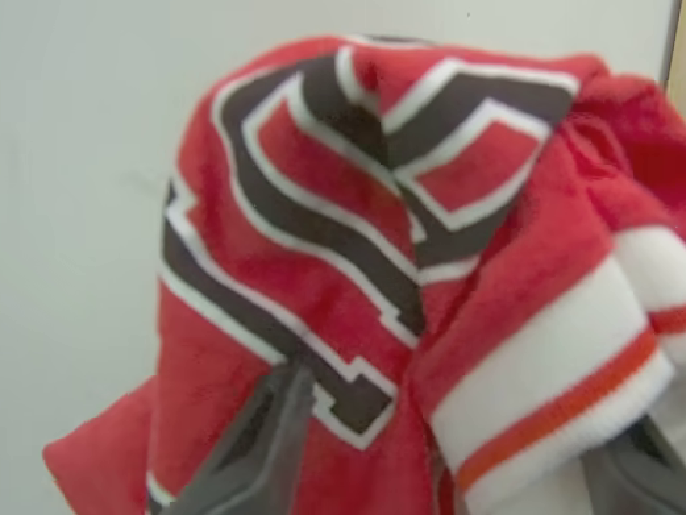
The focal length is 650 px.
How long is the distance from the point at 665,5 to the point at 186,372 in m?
1.698

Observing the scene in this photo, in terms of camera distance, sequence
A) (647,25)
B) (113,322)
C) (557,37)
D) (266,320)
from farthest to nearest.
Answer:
(647,25) > (557,37) > (113,322) > (266,320)

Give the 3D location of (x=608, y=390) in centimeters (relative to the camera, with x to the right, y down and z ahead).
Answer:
(3.5, 1.7, 8.0)

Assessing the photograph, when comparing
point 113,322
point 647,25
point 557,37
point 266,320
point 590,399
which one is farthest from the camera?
point 647,25

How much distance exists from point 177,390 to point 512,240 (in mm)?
59

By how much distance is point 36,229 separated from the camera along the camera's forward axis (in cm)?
57.9

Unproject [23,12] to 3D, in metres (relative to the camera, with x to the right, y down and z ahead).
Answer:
(-0.241, -0.185, 0.539)

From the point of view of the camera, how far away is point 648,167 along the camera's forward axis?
0.336 feet

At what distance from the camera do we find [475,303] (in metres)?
0.089

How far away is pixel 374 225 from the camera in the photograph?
10.0 cm

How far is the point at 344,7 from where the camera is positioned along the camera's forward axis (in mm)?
774

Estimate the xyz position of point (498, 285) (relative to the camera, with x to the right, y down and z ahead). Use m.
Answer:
(0.021, 0.004, 0.087)

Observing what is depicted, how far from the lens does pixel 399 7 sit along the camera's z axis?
839 mm

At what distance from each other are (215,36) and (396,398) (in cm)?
62.1

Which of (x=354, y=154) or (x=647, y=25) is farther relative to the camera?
(x=647, y=25)

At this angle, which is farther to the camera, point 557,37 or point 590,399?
point 557,37

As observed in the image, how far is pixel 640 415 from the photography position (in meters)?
0.080

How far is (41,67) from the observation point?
1.828ft

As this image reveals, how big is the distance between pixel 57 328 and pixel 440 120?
0.593 meters

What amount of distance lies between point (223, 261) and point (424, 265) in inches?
1.25

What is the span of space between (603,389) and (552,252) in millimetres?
20

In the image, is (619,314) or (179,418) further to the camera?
(179,418)

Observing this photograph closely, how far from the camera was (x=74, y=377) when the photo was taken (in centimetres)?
62.8
